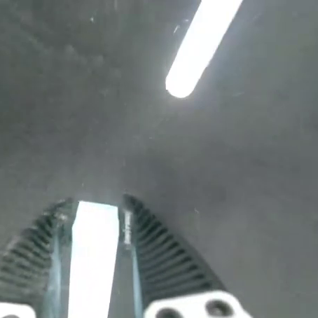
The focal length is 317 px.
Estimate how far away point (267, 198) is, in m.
0.169
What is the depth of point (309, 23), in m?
0.136
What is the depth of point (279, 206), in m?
0.171
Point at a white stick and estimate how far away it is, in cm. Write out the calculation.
Pixel: (201, 45)
Opposite edges: (184, 35), (215, 51)
Size in the image = sqrt((215 - 184)^2 + (51 - 35)^2) = 35 px
Real size: about 1.5 cm
Distance from the camera = focal length * real size / size in the image = 317 * 1.5 / 35 = 13.6 cm
